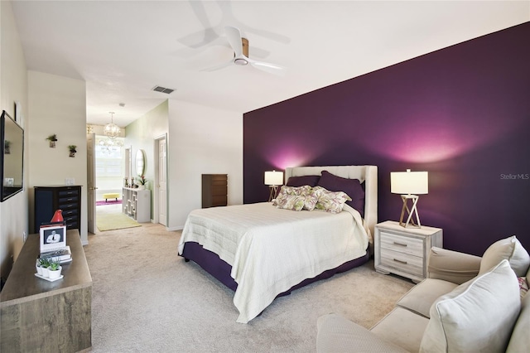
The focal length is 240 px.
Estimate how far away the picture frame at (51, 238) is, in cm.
205.9
